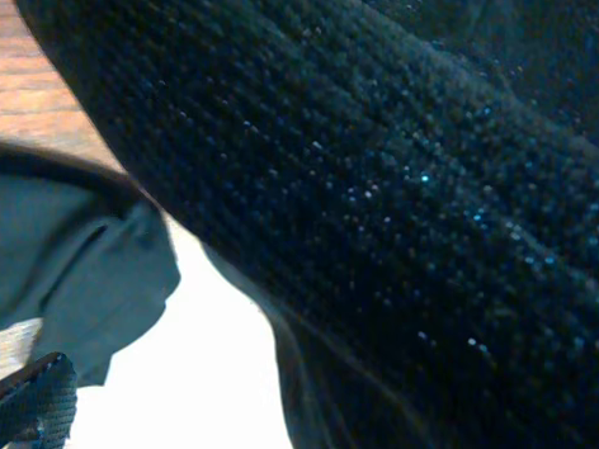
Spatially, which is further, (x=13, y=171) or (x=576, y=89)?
(x=576, y=89)

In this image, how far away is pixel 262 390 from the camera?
31.1 cm

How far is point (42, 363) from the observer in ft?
0.271

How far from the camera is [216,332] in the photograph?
29.5 cm

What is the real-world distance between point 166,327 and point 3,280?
0.106 m

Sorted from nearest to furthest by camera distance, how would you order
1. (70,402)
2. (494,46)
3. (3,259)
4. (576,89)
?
(70,402), (3,259), (494,46), (576,89)

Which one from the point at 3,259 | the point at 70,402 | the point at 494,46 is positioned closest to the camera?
the point at 70,402

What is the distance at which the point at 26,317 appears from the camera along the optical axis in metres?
0.237

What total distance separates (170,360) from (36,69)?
21.0cm

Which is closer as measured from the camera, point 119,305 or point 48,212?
point 48,212

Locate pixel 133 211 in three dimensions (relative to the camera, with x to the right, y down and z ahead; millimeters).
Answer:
(-105, -8, 254)

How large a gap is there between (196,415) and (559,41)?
0.427 metres

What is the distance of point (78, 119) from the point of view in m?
0.251

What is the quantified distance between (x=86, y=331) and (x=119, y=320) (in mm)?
21

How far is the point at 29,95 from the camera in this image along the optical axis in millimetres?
240

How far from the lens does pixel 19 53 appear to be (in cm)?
23.6

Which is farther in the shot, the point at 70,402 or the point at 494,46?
the point at 494,46

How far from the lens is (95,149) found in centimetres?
25.6

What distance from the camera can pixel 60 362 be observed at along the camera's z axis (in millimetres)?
88

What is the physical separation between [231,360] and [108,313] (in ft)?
0.316

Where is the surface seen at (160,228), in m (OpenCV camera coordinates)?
(-0.092, 0.003, 0.265)

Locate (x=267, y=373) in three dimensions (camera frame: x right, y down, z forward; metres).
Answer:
(-0.025, 0.113, 0.311)

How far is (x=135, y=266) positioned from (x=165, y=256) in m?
0.021
